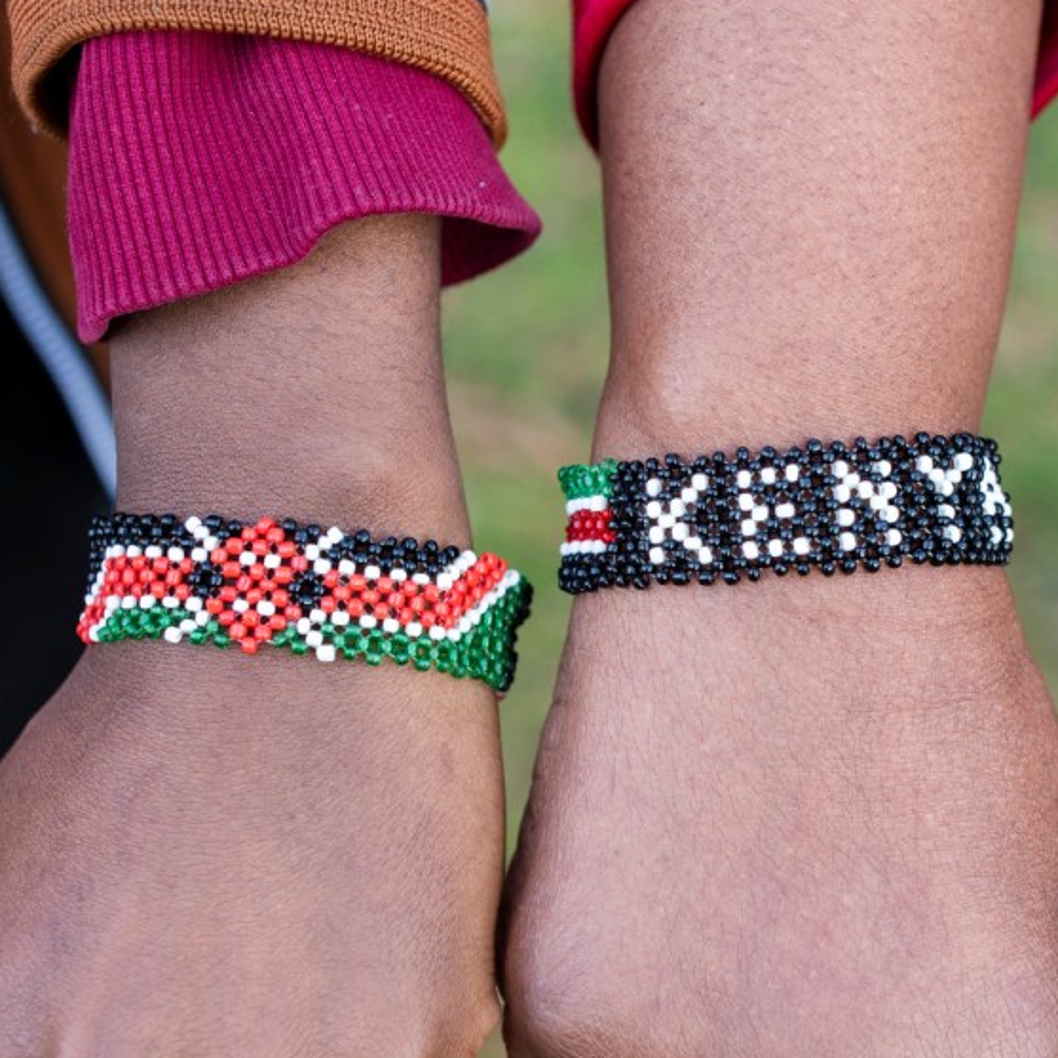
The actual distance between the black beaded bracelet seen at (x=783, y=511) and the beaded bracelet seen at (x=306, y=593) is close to three inches.
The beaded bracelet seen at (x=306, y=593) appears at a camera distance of fourteen inches.
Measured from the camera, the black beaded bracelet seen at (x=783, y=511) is fifteen inches away.
